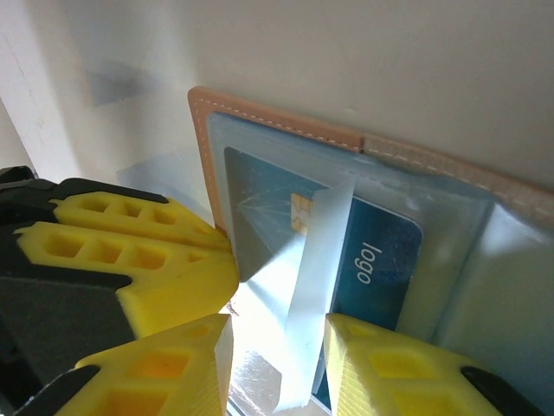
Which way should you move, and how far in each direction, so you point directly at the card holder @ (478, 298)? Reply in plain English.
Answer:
Slide 0.037 metres to the right and 0.029 metres up.
